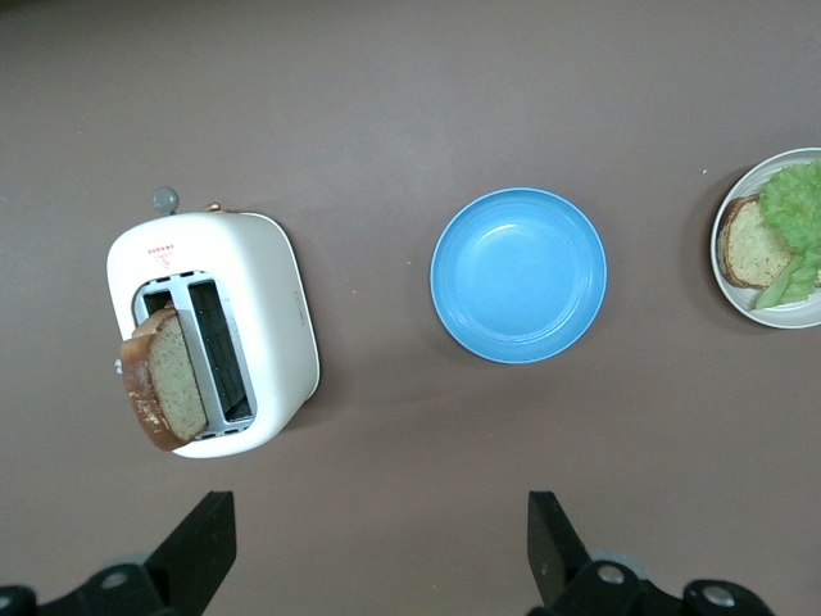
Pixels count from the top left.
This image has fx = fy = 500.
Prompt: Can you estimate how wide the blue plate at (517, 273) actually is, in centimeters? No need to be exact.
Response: 20 centimeters

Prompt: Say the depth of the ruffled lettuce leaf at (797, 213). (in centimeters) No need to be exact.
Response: 54 centimeters

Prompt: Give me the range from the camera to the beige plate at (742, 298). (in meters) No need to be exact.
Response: 0.57 meters

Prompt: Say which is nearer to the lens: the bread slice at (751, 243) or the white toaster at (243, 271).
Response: The white toaster

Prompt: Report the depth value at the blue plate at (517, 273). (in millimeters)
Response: 579 millimeters

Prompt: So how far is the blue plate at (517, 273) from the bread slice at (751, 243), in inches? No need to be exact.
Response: 10 inches

